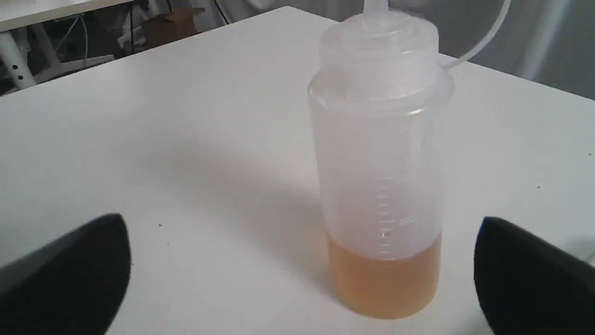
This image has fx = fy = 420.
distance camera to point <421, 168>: 20.9cm
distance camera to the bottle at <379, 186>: 20.6cm
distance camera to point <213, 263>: 31.0cm
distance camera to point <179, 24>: 207.3cm
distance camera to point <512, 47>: 104.0cm
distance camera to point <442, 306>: 26.7cm
